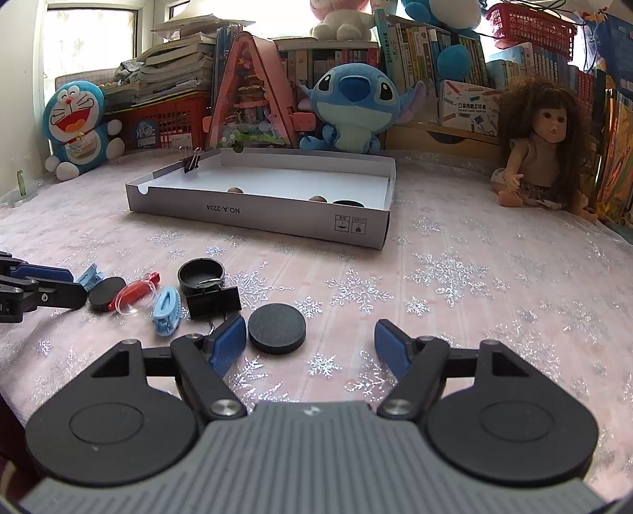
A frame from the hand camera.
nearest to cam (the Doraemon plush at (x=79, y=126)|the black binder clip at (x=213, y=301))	The black binder clip.
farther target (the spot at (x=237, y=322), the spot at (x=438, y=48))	The spot at (x=438, y=48).
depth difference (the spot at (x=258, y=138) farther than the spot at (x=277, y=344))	13.0 inches.
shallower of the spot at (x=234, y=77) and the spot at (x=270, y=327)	The spot at (x=270, y=327).
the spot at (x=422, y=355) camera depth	3.2 inches.
